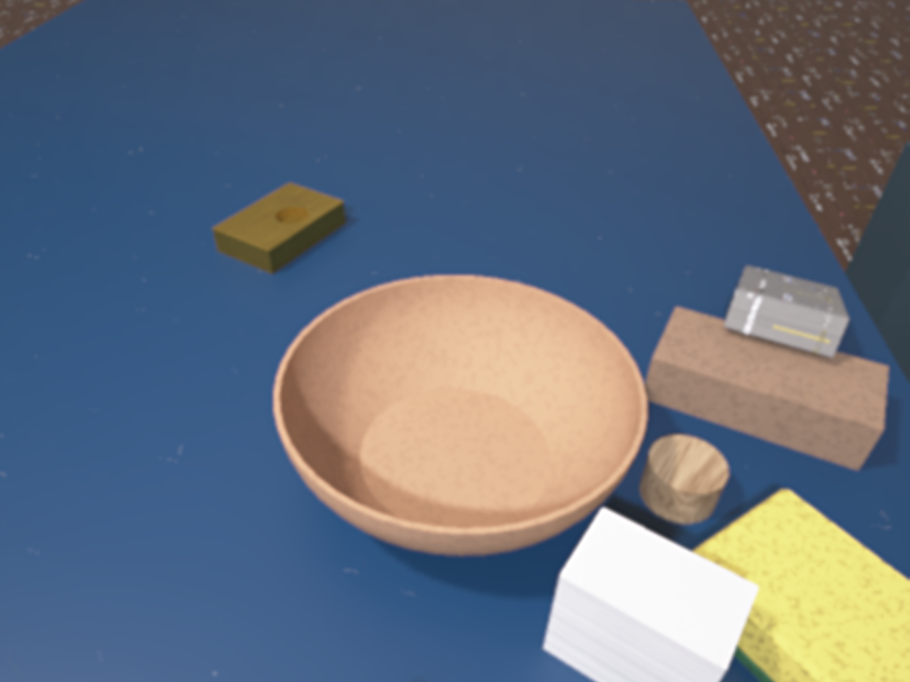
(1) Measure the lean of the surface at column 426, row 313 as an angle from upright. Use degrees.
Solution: 25
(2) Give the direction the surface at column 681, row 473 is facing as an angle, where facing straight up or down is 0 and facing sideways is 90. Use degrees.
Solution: 0
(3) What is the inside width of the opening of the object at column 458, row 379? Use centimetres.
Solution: 16
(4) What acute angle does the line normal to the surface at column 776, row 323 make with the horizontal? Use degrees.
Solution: 23
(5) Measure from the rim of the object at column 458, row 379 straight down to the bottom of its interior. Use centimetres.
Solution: 5
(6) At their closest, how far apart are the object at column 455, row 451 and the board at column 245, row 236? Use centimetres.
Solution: 12
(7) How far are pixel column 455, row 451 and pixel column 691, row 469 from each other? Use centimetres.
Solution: 11
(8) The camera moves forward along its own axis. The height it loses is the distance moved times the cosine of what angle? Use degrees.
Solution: 50
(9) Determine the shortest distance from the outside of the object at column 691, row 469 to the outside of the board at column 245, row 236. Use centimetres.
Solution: 27
